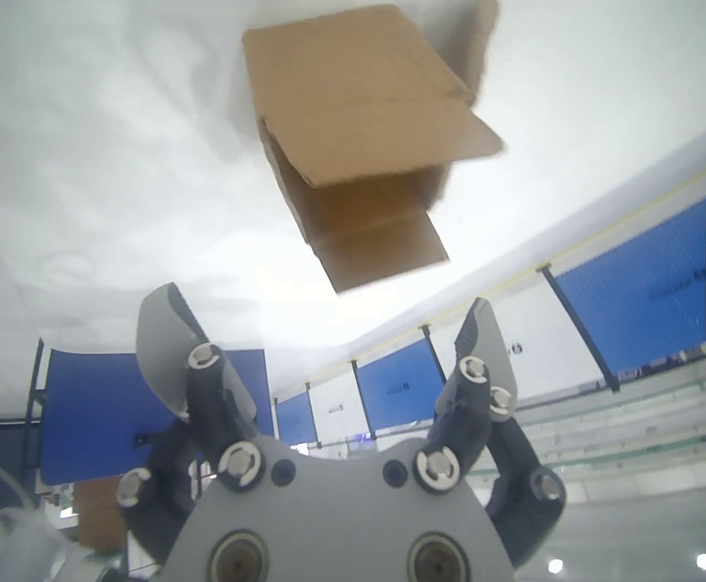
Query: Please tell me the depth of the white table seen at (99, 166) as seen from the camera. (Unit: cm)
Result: 16.4cm.
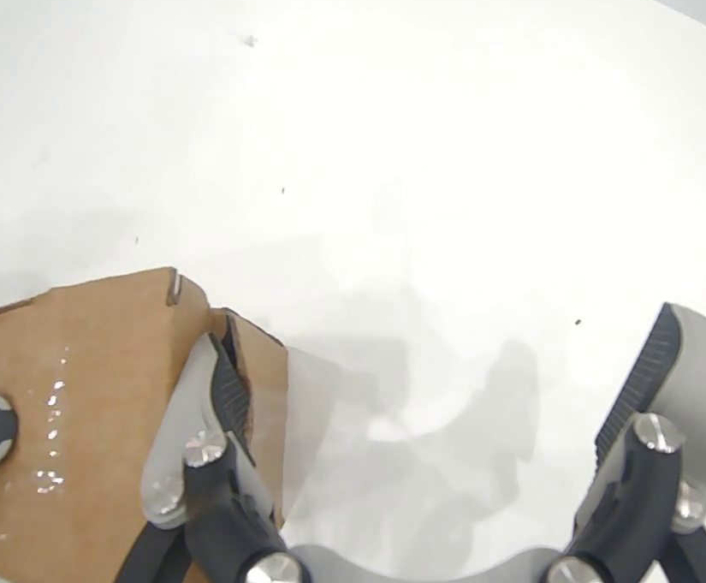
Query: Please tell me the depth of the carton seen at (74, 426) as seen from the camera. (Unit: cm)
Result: 12.1cm.
